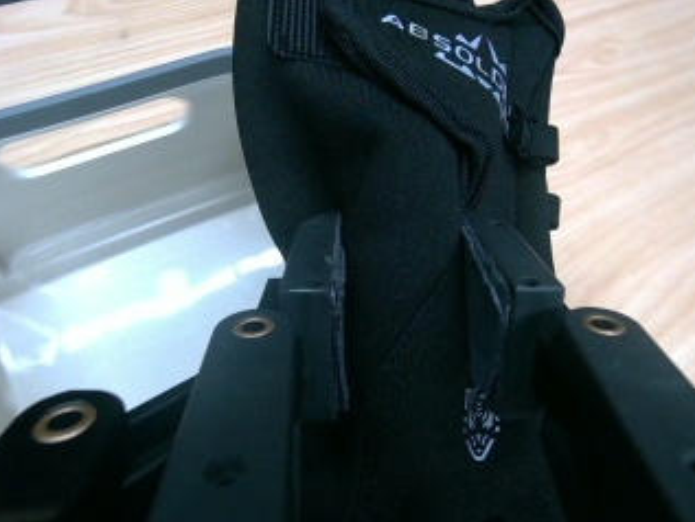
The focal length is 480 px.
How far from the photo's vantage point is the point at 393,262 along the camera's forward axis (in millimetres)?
88

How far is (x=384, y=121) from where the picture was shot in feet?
0.296

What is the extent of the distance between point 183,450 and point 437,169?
6.5 centimetres

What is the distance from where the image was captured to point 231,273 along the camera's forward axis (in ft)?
0.893

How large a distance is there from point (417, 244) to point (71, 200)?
233mm

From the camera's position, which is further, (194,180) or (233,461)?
(194,180)

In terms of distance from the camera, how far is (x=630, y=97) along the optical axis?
1.200ft

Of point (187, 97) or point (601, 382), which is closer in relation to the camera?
point (601, 382)

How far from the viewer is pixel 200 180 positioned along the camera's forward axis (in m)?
0.288

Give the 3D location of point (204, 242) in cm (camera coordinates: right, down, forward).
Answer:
(-8.2, -1.1, 27.8)

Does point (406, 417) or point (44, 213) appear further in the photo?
point (44, 213)

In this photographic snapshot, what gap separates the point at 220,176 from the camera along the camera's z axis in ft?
0.959

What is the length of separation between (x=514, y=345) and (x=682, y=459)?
3.1cm

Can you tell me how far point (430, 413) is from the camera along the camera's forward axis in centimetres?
8.6

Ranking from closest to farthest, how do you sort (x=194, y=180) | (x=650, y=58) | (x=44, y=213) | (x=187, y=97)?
(x=187, y=97)
(x=44, y=213)
(x=194, y=180)
(x=650, y=58)

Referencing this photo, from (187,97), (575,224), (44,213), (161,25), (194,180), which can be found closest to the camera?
(187,97)

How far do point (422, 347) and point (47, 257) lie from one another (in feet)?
0.819

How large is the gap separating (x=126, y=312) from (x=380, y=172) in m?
0.211

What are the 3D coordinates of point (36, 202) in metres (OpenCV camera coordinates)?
(-0.157, -0.029, 0.246)

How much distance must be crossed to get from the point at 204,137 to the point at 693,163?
0.353 m

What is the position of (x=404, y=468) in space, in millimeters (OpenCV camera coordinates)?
(10, 37, 84)

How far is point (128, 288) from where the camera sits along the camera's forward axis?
261mm

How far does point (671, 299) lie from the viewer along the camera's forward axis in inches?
11.86
